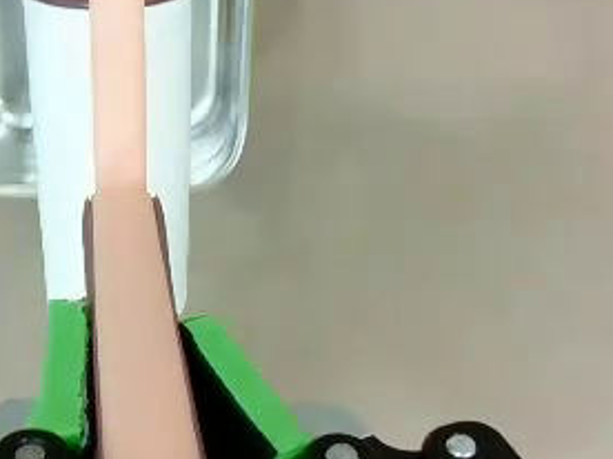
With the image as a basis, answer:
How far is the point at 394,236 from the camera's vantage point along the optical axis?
40.9cm

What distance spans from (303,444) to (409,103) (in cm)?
28.1

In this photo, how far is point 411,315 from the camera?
0.432m

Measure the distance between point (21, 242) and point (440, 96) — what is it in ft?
0.711

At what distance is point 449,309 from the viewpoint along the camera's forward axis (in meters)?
0.434

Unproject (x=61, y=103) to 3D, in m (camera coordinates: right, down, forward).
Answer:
(-0.059, -0.031, 0.188)

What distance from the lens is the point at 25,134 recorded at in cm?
34.5

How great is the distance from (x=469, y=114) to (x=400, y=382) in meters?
0.158

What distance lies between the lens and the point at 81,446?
109 mm

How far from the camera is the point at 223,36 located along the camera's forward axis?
0.322 m

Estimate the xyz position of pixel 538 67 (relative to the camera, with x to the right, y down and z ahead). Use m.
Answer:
(0.115, -0.076, 0.378)

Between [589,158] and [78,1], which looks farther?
[589,158]

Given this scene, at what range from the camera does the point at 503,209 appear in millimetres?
410

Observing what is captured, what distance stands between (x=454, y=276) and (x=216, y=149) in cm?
16.5

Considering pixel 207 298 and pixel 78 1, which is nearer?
pixel 78 1

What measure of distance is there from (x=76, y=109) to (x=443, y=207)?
252mm

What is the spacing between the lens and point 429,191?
400 millimetres

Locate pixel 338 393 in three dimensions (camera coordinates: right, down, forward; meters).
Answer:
(0.020, 0.092, 0.450)

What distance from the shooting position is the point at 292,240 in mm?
402

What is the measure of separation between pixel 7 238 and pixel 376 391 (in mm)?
219
